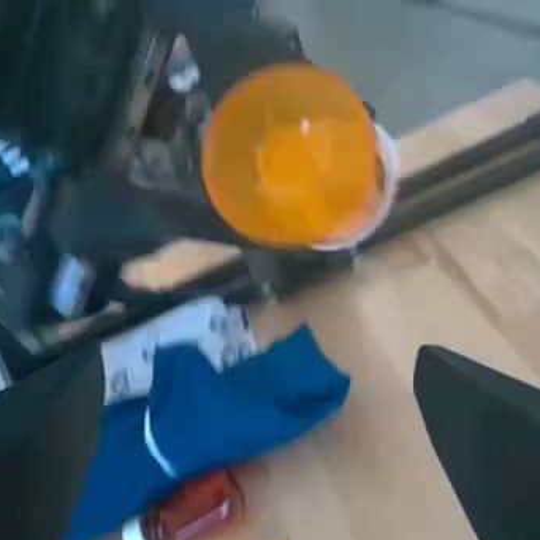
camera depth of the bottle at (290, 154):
12.1 cm
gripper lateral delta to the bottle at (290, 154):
0.5 cm to the right
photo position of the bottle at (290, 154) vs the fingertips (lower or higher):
higher
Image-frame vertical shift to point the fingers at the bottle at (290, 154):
up
